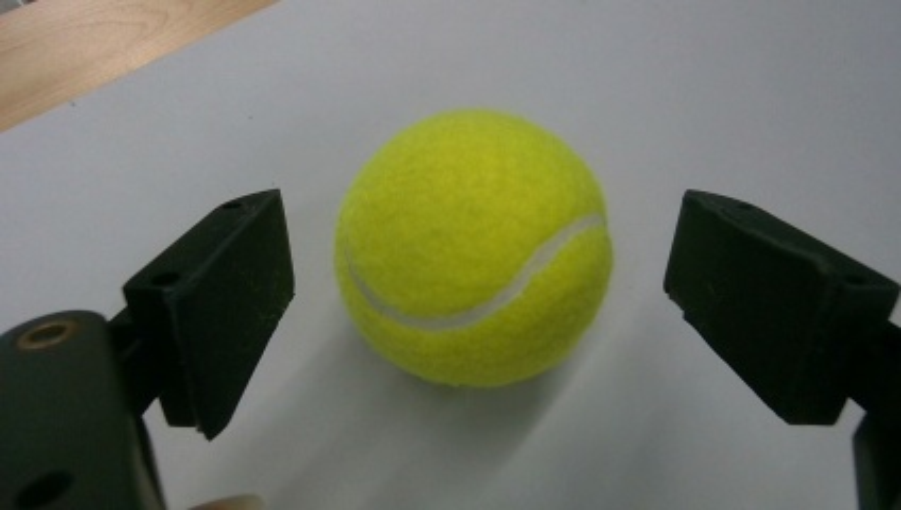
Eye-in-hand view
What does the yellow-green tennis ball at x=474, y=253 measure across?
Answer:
5.9 cm
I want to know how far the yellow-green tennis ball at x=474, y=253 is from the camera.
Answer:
8.4 cm
